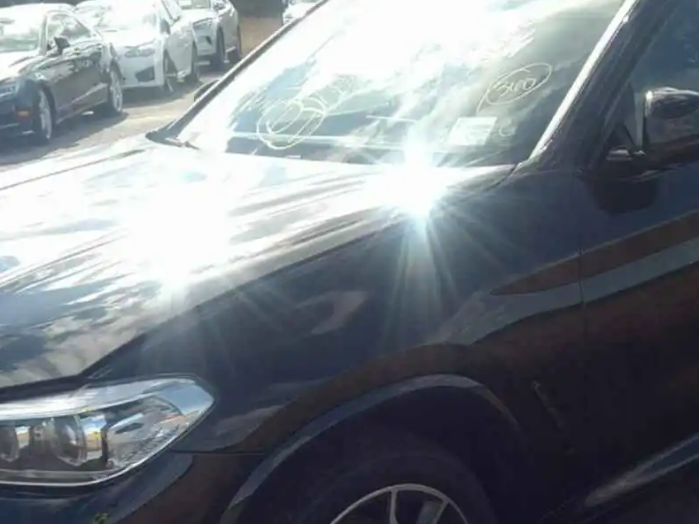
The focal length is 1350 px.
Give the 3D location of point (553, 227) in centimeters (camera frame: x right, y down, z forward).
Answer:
(51, -8, 336)

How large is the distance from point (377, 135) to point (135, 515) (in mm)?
1531

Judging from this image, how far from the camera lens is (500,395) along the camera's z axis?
320 centimetres

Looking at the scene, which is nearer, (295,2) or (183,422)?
(183,422)

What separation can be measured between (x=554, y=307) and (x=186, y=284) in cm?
94

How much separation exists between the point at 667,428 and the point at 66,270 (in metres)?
1.68

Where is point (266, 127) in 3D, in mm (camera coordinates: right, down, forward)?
(-253, -405, 4177)

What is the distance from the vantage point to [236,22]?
82.9ft

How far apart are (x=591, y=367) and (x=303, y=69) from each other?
1.53 meters

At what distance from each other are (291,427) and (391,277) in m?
0.47

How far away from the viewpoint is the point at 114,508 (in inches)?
103

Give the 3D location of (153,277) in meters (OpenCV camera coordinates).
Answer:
(-0.43, 0.04, 3.01)

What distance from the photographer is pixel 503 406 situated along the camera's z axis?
320 cm

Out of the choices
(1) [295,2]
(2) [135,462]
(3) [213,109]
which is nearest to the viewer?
(2) [135,462]

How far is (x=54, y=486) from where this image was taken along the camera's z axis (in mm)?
2646

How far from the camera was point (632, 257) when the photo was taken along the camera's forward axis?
139 inches

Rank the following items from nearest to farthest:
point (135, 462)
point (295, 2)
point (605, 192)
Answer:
point (135, 462) → point (605, 192) → point (295, 2)

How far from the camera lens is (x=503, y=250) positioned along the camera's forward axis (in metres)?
3.26

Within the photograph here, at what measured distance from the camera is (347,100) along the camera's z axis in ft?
13.3

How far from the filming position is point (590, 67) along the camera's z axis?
360 cm

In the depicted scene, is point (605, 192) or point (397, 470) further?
point (605, 192)

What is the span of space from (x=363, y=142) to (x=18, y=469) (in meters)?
1.52

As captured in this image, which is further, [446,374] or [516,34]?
[516,34]
